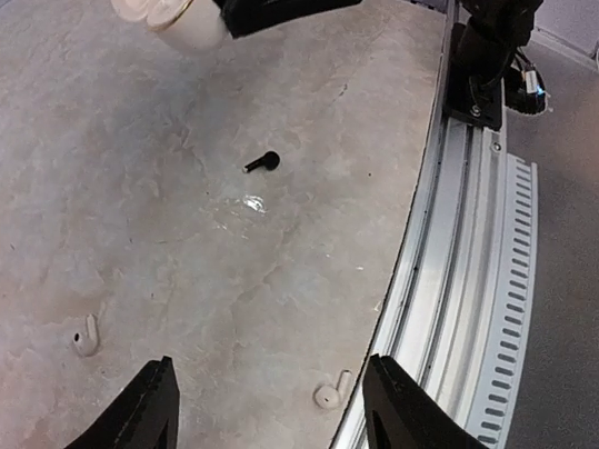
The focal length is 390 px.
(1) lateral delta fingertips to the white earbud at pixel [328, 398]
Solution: Right by 4.2 centimetres.
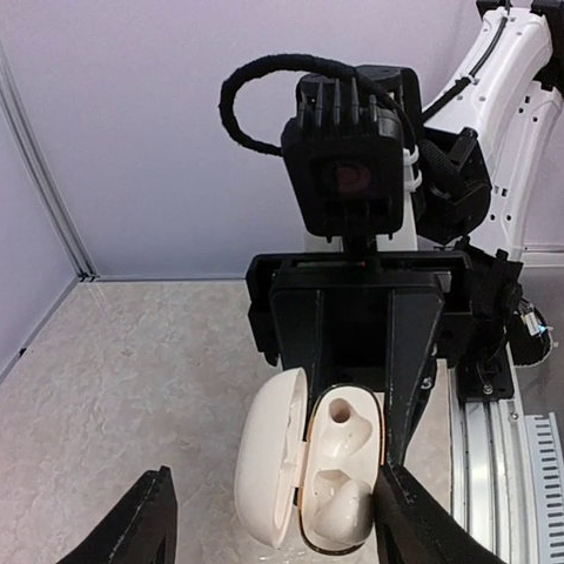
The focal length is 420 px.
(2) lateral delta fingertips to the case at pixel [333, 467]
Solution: Right by 1.7 centimetres.
